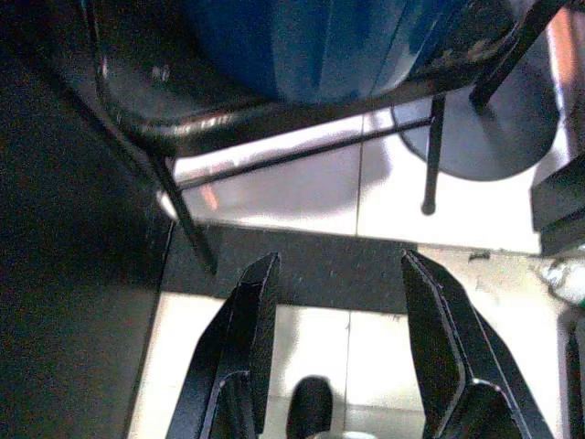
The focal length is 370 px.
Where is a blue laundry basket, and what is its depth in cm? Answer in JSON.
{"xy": [299, 50], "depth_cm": 26.3}
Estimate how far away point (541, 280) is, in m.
0.678
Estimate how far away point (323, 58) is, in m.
0.269
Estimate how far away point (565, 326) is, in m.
0.650
